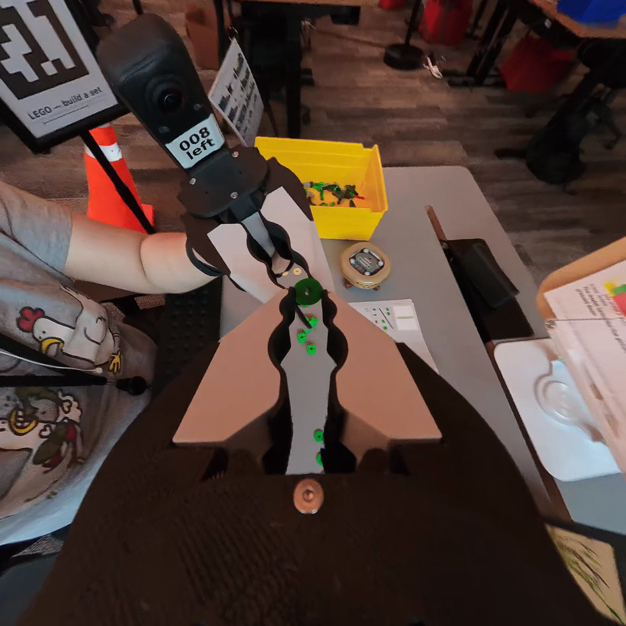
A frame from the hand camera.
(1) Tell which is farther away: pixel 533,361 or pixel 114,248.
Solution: pixel 533,361
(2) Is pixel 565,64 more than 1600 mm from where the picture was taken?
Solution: yes
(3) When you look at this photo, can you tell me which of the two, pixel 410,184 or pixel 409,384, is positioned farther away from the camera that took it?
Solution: pixel 410,184
